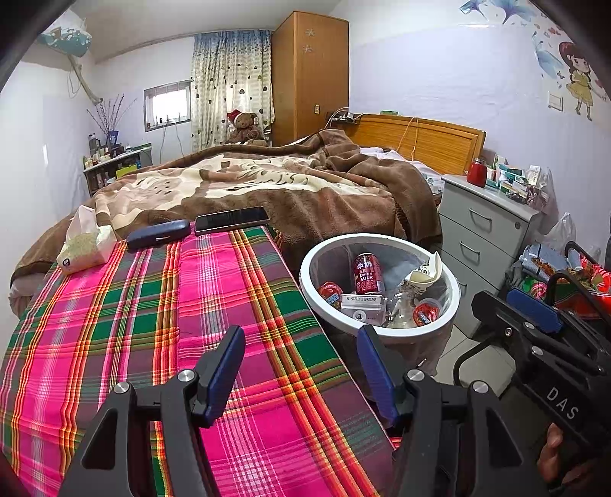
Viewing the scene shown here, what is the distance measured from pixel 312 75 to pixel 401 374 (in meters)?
2.225

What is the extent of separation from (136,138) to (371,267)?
2773 millimetres

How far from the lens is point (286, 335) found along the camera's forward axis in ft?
0.786

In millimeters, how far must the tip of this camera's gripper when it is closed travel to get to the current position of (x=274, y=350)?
107

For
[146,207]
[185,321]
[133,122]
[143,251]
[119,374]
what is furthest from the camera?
[133,122]

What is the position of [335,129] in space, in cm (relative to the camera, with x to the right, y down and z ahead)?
(23.6, -102.0, 150.8)

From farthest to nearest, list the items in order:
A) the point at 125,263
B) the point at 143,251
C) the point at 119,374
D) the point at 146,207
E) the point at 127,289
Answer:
1. the point at 146,207
2. the point at 143,251
3. the point at 125,263
4. the point at 127,289
5. the point at 119,374

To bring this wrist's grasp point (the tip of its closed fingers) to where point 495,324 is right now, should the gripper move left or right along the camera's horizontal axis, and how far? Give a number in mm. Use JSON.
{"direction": "right", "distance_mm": 109}

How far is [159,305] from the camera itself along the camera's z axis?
0.267m

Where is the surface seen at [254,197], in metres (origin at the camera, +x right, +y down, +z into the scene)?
(-0.149, -0.215, 0.682)

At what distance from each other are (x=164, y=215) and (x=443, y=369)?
101.8 centimetres

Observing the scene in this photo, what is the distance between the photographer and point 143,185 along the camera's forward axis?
102.9cm

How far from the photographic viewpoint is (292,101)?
5.464 ft

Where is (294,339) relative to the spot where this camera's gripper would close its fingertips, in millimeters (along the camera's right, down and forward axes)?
(-8, 38, 104)

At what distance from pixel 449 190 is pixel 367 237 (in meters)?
0.581

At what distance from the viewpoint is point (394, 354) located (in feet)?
0.288

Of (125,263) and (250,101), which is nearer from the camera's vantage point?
(125,263)

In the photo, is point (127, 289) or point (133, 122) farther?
point (133, 122)

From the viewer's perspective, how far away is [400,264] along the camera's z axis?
0.403 meters

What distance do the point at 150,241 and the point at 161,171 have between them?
120.5 cm

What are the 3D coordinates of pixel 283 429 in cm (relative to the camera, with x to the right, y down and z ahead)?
(-1.6, 12.8, 15.6)

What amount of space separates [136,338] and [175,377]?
0.707 ft

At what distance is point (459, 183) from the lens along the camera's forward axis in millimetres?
663

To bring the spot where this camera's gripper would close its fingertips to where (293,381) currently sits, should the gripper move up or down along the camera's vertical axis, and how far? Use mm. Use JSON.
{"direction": "down", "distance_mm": 66}

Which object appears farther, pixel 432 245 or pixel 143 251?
pixel 432 245

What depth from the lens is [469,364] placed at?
0.673 meters

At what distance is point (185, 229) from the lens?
16.09 inches
